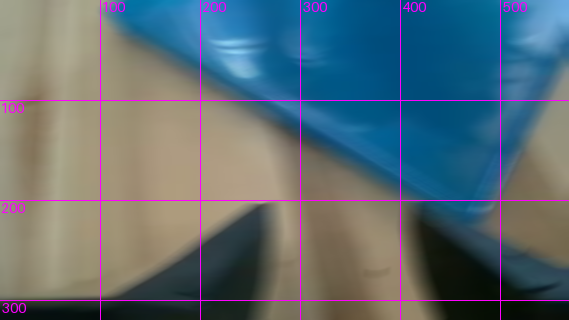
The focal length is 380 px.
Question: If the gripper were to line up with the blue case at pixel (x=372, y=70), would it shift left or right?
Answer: right

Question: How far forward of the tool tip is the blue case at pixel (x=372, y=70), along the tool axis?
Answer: 5.6 centimeters

